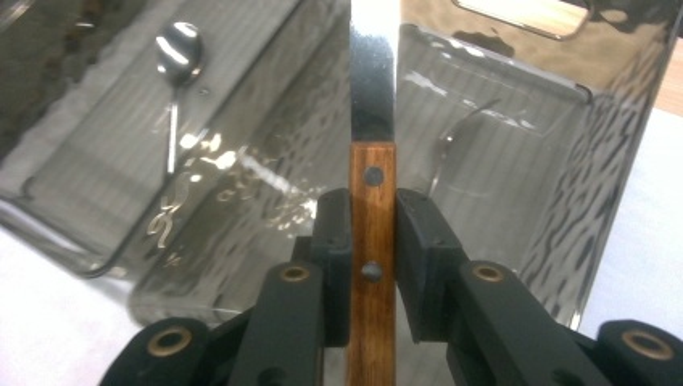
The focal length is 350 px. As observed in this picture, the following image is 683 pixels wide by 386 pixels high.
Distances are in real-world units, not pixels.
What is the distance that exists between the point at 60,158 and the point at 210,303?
0.541 feet

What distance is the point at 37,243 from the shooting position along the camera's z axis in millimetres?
233

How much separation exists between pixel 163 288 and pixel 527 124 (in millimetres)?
241

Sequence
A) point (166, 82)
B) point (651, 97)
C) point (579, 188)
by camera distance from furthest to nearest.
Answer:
point (166, 82) > point (579, 188) > point (651, 97)

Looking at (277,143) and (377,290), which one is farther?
(277,143)

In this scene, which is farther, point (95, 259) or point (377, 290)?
point (95, 259)

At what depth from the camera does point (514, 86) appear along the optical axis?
0.251 metres

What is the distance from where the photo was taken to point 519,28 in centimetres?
23.5

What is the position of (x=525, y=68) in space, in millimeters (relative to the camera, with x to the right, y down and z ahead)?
(135, -92, 255)

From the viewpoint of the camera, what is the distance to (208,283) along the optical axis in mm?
189

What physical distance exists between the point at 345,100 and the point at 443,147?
0.247 ft

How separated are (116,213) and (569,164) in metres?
0.297

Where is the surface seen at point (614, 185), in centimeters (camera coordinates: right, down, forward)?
(11.6, -0.3, 14.7)

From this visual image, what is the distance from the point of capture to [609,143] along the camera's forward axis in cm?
17.3

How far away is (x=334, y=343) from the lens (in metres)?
0.071

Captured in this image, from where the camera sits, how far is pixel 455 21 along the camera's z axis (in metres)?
0.258

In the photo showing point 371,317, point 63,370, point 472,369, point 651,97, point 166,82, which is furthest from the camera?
point 166,82

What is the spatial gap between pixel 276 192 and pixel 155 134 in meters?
0.113

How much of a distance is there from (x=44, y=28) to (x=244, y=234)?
0.659 feet

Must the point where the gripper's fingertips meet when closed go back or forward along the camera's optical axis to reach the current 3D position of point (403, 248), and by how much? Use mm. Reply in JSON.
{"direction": "back", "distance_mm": 30}

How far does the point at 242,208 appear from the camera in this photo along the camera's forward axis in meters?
0.186

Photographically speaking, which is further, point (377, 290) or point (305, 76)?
point (305, 76)

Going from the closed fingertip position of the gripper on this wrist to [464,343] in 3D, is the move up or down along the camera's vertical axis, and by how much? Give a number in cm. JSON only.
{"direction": "down", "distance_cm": 2.1}

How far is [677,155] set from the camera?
0.228m

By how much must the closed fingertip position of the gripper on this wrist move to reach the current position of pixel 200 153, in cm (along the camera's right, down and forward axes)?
(-7.6, -2.6, 5.6)

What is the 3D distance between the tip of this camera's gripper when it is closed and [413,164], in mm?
131

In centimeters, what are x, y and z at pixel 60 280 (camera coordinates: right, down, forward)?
(-18.1, 5.7, 22.4)
